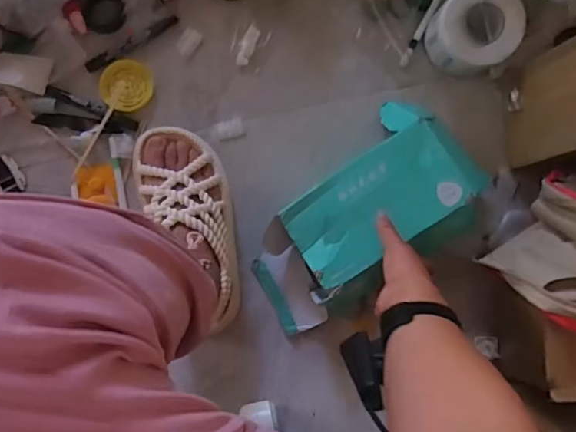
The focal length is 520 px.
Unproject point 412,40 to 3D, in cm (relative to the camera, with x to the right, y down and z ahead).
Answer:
(16.0, -22.9, 68.6)

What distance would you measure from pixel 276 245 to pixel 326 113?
186mm

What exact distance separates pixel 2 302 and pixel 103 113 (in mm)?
485

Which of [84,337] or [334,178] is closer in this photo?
[84,337]

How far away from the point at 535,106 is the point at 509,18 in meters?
0.109

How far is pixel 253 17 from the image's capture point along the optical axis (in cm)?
66.6

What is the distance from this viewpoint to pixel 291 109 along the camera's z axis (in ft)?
2.199

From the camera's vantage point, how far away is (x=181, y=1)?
653 millimetres

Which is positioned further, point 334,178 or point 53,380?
point 334,178

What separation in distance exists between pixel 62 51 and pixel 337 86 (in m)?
0.351

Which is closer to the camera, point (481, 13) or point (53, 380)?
point (53, 380)

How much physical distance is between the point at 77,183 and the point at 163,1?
0.838 feet

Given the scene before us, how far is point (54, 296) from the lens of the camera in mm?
212

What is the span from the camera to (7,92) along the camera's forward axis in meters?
0.625

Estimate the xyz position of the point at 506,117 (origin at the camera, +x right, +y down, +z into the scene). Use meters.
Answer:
(0.276, -0.126, 0.676)

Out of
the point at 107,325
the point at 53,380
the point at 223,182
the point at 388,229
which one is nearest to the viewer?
the point at 53,380

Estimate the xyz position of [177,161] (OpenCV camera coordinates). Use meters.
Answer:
(-0.134, -0.065, 0.612)

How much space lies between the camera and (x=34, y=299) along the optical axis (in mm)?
205

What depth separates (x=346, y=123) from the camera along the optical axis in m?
0.667

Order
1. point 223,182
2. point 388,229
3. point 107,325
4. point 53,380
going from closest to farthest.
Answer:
1. point 53,380
2. point 107,325
3. point 388,229
4. point 223,182

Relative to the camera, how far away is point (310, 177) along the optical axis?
0.666 metres

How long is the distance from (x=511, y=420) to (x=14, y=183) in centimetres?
59.1

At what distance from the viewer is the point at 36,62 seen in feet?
2.046
